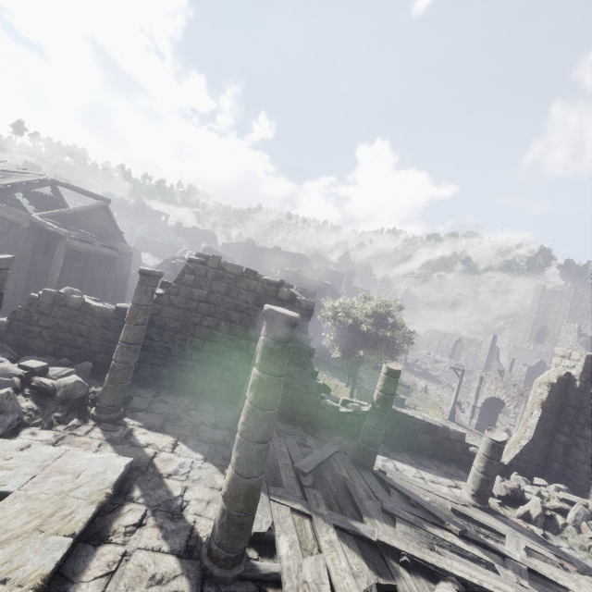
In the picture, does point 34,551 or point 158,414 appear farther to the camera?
point 158,414

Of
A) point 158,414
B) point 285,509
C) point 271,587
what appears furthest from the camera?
point 158,414

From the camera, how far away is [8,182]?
63.1ft

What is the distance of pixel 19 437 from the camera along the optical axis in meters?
6.11

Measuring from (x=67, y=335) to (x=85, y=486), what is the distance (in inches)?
265

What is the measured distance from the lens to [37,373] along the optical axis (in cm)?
758

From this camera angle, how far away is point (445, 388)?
4062 cm

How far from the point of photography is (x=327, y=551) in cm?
507

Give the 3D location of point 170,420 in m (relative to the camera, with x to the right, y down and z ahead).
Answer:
(-3.48, 3.45, 8.21)

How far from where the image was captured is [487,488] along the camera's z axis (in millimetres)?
8578

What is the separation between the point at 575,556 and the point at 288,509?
26.1 ft

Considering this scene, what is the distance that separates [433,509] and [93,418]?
28.2ft

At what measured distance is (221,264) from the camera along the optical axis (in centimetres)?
1041

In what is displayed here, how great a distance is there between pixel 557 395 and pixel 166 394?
14.7 meters

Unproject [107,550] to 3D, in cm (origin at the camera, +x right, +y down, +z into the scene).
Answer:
(-268, 363, 422)

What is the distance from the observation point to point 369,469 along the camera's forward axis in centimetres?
828

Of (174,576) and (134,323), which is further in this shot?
(134,323)

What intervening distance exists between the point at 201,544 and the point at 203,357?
6.12 metres

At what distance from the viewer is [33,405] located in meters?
6.85

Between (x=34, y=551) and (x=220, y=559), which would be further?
(x=220, y=559)

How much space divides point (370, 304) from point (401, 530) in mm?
16324

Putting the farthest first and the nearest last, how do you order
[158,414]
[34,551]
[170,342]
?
[170,342] > [158,414] > [34,551]

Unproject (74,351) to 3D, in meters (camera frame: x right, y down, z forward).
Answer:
(-7.37, 1.86, 9.85)
